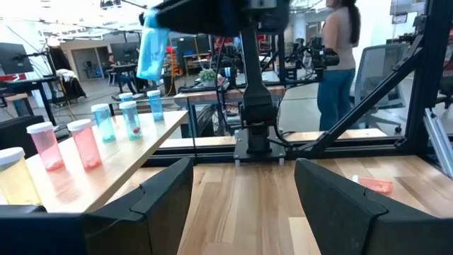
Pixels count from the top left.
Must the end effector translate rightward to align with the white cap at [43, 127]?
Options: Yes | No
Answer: No
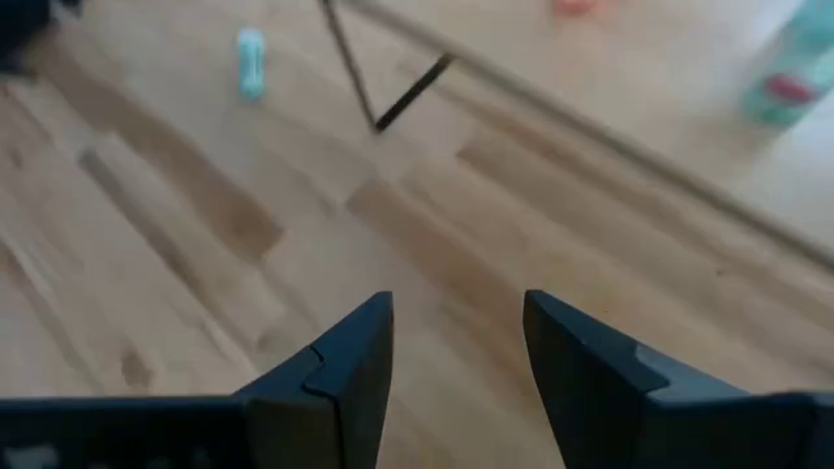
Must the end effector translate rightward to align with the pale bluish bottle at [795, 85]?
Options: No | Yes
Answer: Yes
